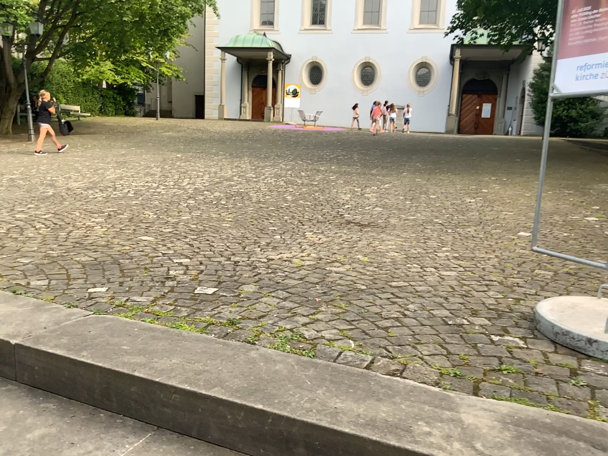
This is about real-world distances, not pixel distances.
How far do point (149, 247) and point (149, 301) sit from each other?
1171 millimetres

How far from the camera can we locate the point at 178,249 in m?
3.30

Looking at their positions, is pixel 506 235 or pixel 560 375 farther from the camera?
pixel 506 235

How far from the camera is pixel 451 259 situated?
3.30m

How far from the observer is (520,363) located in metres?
1.68

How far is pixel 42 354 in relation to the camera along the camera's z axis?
5.55ft

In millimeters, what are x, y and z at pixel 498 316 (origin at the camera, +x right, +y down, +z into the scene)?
(854, 375, 2160)

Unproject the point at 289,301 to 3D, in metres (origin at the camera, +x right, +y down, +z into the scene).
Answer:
(-0.04, 0.33, 2.26)

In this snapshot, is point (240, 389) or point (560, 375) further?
point (560, 375)

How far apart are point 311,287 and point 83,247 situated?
5.33ft

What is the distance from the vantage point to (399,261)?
3191mm

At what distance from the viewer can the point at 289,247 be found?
352 cm

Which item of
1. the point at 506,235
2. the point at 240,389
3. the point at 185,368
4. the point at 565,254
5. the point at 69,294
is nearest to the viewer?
the point at 240,389

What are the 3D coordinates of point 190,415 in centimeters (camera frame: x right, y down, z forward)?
(-31, 53, 144)

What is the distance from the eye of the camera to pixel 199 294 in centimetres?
233

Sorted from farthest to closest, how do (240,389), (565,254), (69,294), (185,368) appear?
(565,254)
(69,294)
(185,368)
(240,389)

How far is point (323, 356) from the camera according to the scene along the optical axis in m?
1.70

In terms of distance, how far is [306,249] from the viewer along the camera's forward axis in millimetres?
3459

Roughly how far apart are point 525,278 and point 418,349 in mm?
1420

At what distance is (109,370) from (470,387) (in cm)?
110

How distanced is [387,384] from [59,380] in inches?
41.9

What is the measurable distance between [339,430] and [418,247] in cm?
254

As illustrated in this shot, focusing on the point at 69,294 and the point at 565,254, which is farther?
the point at 565,254
